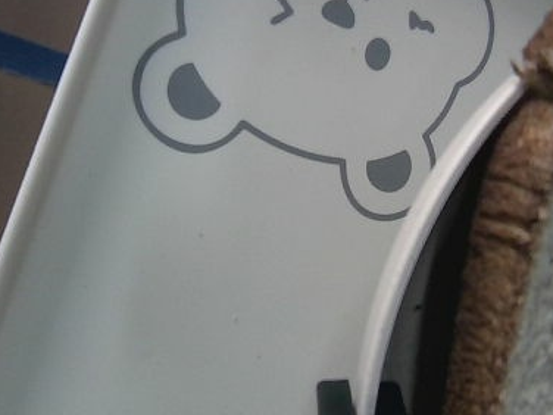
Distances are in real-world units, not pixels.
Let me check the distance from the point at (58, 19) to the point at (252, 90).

5.9 cm.

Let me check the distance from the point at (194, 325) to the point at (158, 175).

4.7 cm.

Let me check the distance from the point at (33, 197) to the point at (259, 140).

6.8 cm.

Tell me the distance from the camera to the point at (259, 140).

21.3 cm.

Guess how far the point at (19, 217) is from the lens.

18.4 cm.

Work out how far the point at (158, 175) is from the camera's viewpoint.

20.3 cm.

